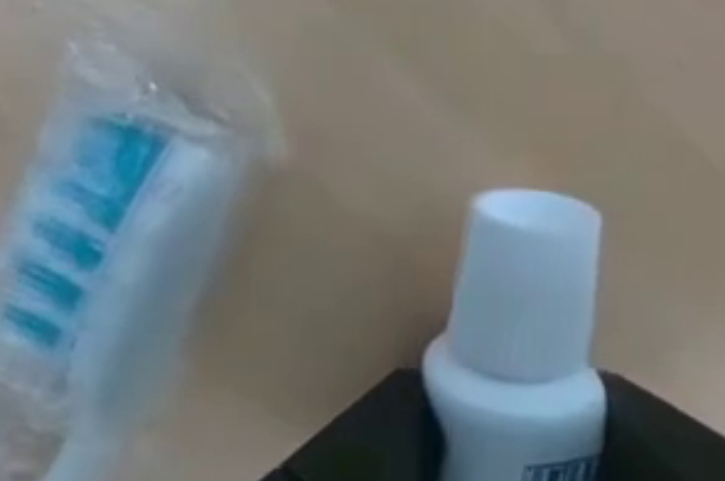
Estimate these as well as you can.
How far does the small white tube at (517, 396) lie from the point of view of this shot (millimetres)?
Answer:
Looks like 90 millimetres.
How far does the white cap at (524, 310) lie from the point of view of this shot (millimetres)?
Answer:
Looks like 89 millimetres.
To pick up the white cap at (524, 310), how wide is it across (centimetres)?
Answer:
Maybe 1.6 centimetres.
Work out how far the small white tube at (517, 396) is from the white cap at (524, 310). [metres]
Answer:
Just about 0.010 metres.
